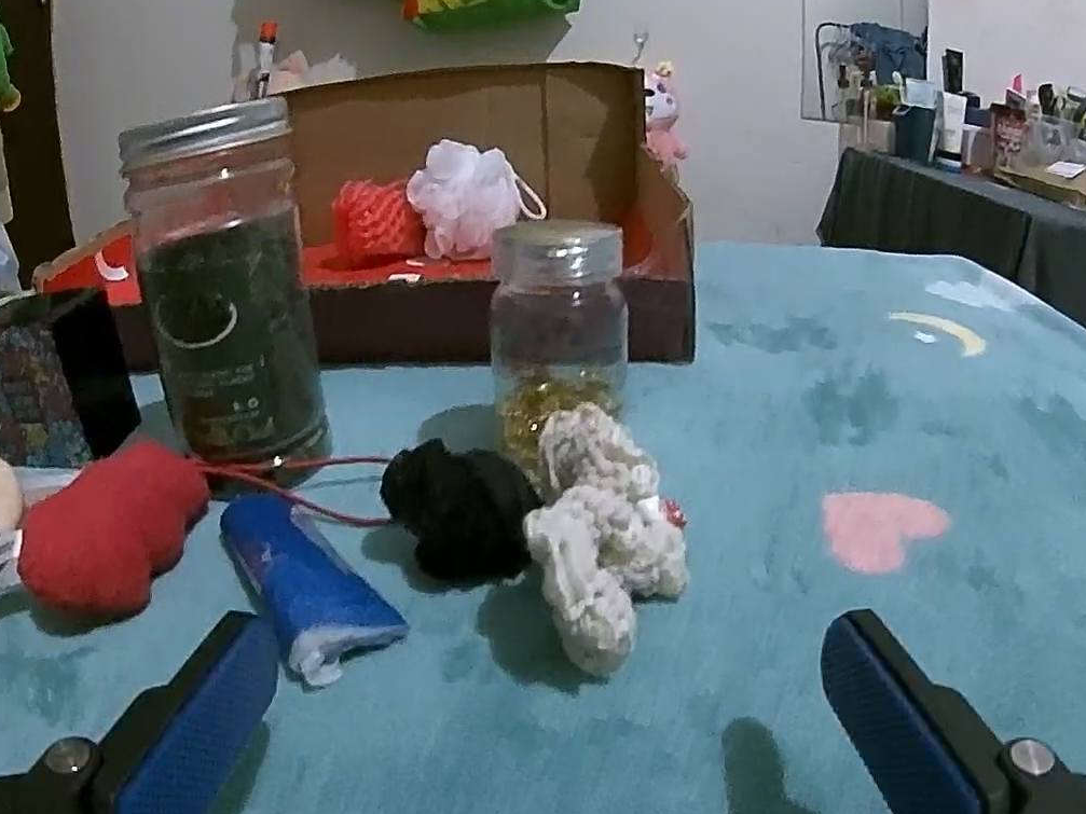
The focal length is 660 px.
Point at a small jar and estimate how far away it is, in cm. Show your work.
Location: (558, 336)
Opposite edges: (491, 349), (627, 346)
Apparent size = √((627 − 491)² + (349 − 346)²) = 136 px
Actual size ≈ 4.2 cm
Depth = focal length × actual size ÷ apparent size = 660 × 4.2 ÷ 136 = 20.4 cm
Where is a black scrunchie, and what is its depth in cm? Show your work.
Location: (459, 508)
Opposite edges: (442, 581), (471, 449)
Apparent size = √((471 − 442)² + (581 − 449)²) = 135 px
Actual size ≈ 3.5 cm
Depth = focal length × actual size ÷ apparent size = 660 × 3.5 ÷ 135 = 17.1 cm
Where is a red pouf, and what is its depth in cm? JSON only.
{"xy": [372, 224], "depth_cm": 41.6}
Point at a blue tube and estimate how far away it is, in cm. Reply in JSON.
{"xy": [320, 579], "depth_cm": 15.0}
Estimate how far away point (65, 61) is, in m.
1.121
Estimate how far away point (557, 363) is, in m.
0.195
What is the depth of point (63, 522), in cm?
14.5
